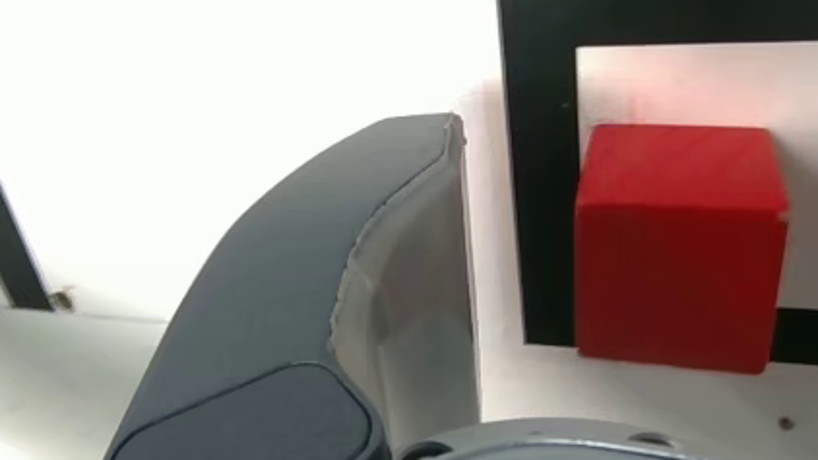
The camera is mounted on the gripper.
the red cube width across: 0.040m
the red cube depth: 0.147m
